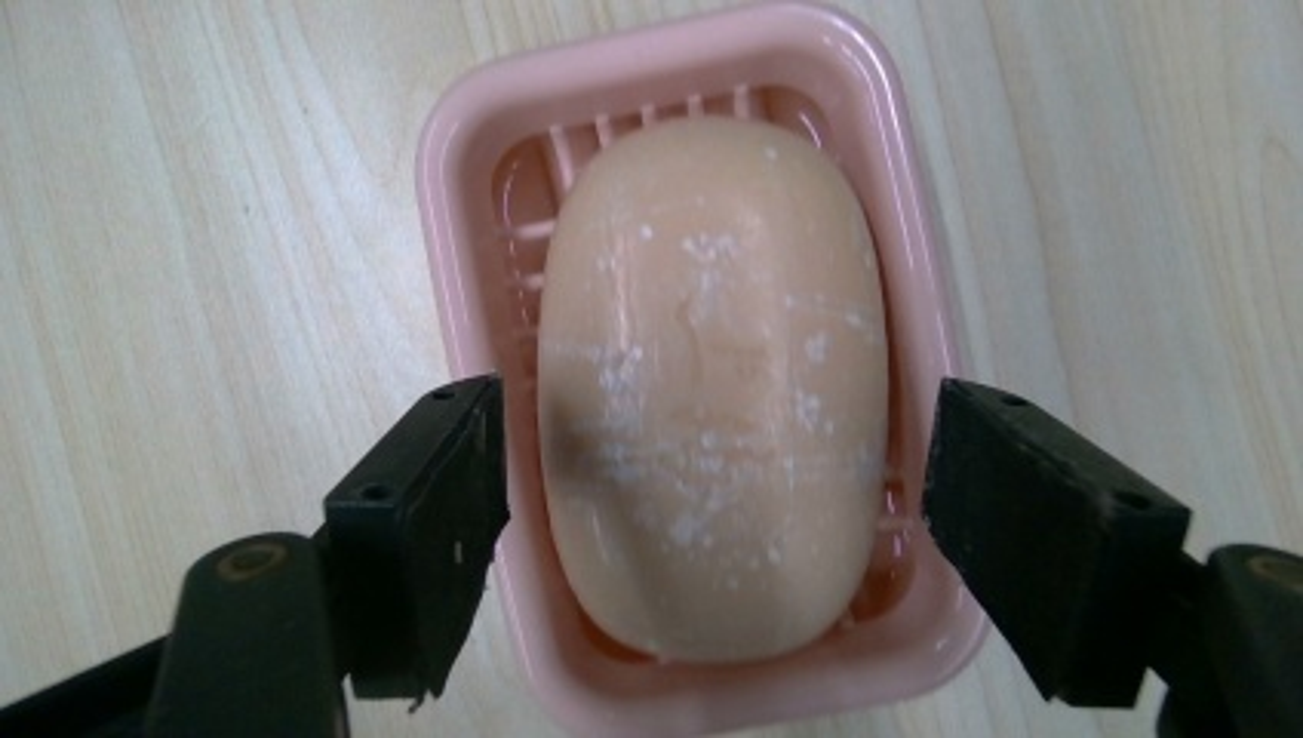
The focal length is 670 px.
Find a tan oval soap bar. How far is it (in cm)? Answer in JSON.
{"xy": [711, 333], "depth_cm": 10.2}
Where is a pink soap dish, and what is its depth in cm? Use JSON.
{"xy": [779, 63], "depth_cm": 11.5}
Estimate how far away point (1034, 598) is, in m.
0.071
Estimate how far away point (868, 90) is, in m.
0.112
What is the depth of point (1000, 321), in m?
0.145
